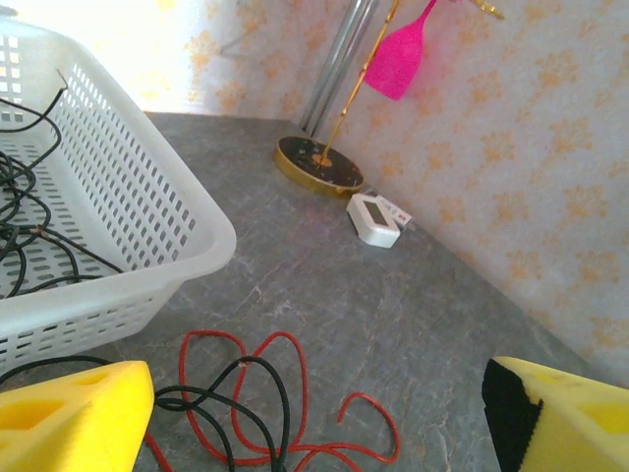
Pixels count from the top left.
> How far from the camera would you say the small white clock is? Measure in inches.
The camera is 20.4 inches from the small white clock.
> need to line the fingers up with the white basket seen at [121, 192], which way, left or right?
For the white basket, it's left.
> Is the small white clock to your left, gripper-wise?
No
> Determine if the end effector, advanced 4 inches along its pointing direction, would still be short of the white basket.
Yes
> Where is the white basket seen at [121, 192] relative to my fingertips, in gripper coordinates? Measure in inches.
The fingertips will meet the white basket seen at [121, 192] after a gripper-frame move of 6.3 inches to the left, 1.3 inches down and 9.1 inches forward.
